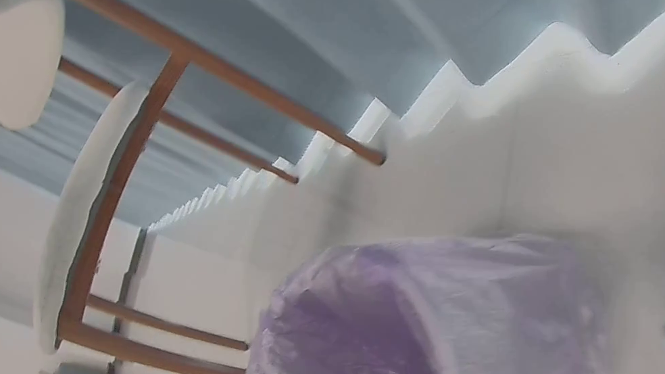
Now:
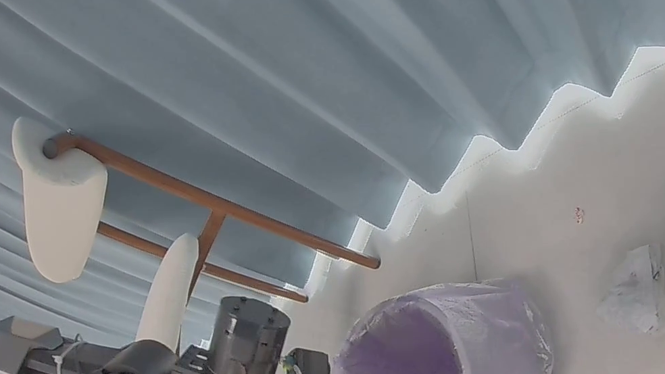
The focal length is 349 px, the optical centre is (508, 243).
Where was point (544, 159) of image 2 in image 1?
[641, 83]
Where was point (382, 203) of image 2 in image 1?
[406, 84]
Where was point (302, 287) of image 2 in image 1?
[294, 164]
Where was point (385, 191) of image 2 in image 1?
[413, 68]
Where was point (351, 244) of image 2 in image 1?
[355, 129]
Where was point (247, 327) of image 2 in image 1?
moved
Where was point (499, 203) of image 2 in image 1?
[563, 124]
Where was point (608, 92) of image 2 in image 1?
out of view
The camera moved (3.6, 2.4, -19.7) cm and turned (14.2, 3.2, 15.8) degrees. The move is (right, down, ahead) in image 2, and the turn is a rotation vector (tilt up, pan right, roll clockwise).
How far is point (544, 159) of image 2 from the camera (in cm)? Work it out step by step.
Match in image 1: (641, 83)
Lens distortion: too large to triangulate
Depth ~ 68.6 cm
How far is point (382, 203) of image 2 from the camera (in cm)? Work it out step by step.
Match in image 1: (406, 84)
Lens distortion: too large to triangulate
Depth ~ 81.6 cm
